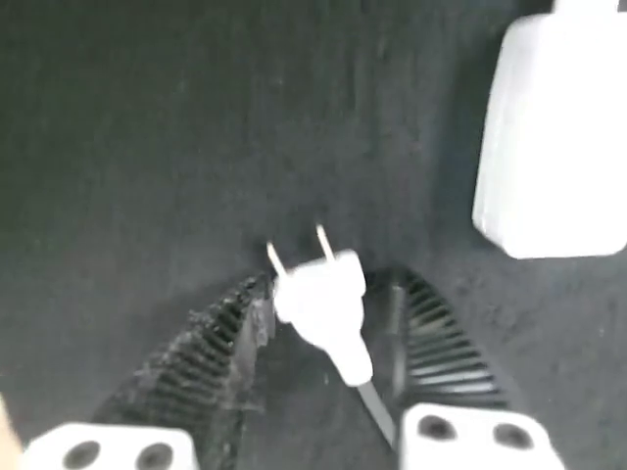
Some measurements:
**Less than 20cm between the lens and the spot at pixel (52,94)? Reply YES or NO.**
YES

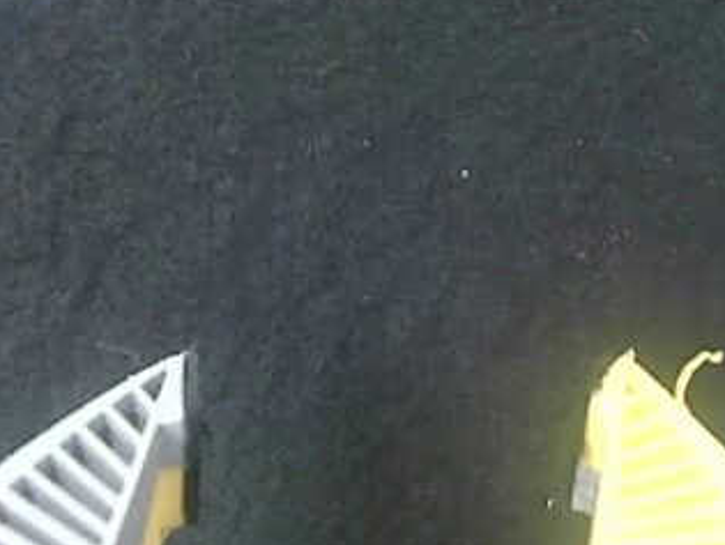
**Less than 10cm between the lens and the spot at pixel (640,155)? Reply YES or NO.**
NO

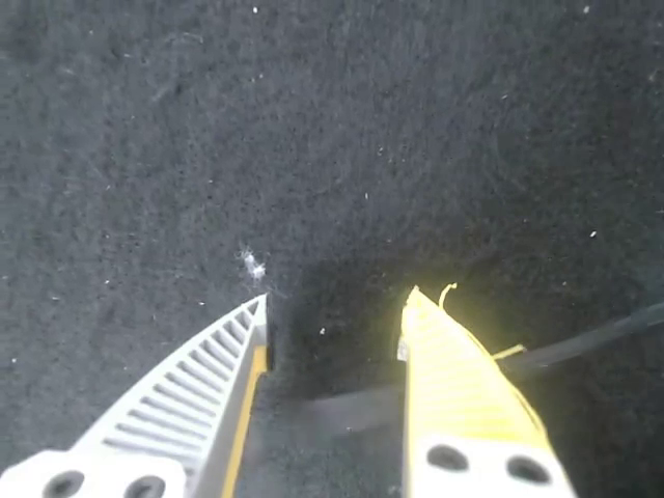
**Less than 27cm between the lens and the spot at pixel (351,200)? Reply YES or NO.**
YES

